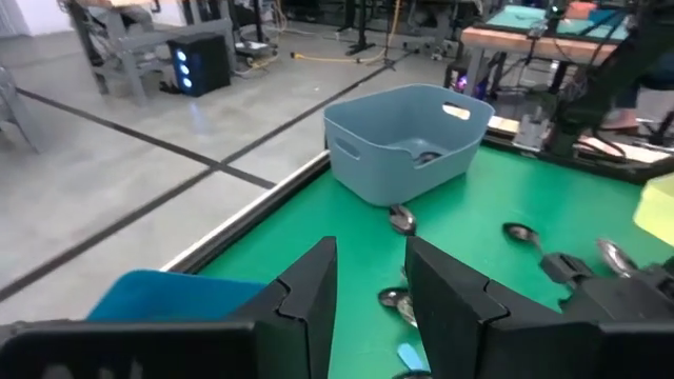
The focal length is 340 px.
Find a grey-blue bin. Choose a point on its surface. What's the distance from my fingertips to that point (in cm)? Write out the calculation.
Where the fingertips would meet: at (372, 252), depth ≈ 11.0 cm
Grey-blue bin: at (392, 125), depth ≈ 67.1 cm
Ahead = object depth − fingertip depth = 67.1 − 11.0 = 56.1 cm
Right of the fingertips ≈ 9.2 cm
Down from the fingertips ≈ -15.1 cm
Straight-line distance = √(ahead² + right² + down²) = √(56.1² + 9.2² + (-15.1)²) = 58.8 cm
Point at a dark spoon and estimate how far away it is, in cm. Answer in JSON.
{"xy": [518, 231], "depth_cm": 48.7}
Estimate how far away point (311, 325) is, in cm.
6.1
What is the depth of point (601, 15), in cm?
198.6
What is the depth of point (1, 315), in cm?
129.3
